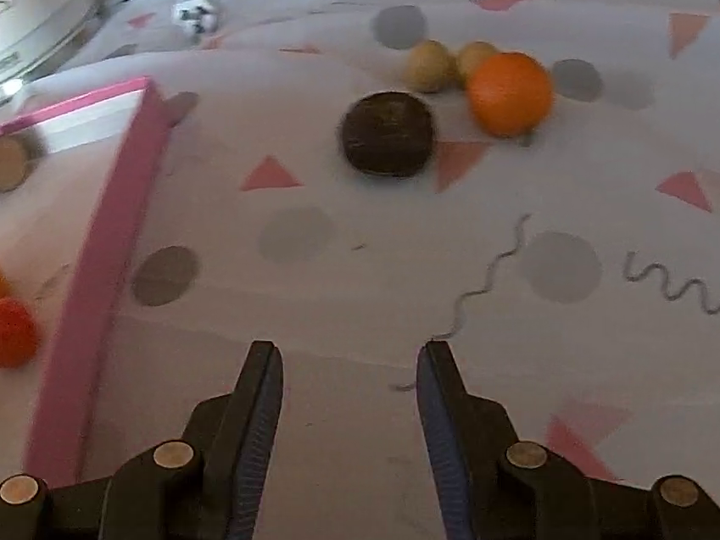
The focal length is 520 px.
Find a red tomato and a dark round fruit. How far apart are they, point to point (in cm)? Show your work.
Red tomato: at (3, 337), depth ≈ 17.5 cm
Dark round fruit: at (390, 127), depth ≈ 21.5 cm
Difference in the image plane ≈ 18.0 cm
Depth difference = 21.5 − 17.5 = 4.0 cm
Straight-line distance = √(difference in the image plane² + depth difference²) = √(18.0² + 4.0²) = 18.4 cm
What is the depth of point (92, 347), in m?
0.176
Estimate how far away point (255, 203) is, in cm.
22.5
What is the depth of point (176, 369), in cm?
17.6
